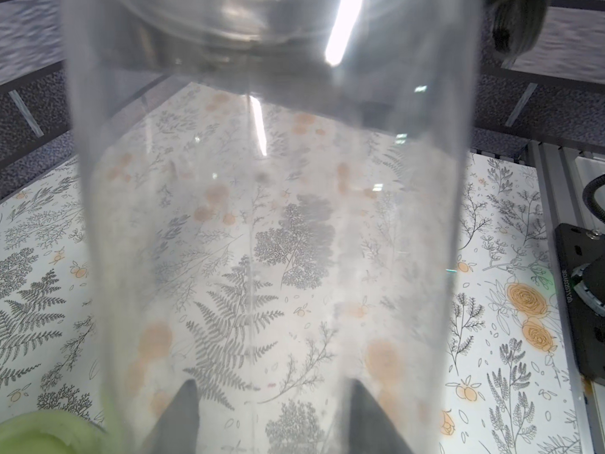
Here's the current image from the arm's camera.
Which has more distance from the camera: the spot at pixel x=550, y=405 or the spot at pixel x=18, y=35? The spot at pixel x=18, y=35.
What's the as-the-crow-flies distance from the spot at pixel x=510, y=418 to the spot at pixel x=18, y=35? In m, please. Roughly 0.730 metres.
What's the camera's distance to the spot at pixel x=28, y=236? In m, please. Roughly 0.337 metres.
Which lies at the greater depth: the spot at pixel x=502, y=287 or the spot at pixel x=43, y=78? The spot at pixel x=43, y=78.
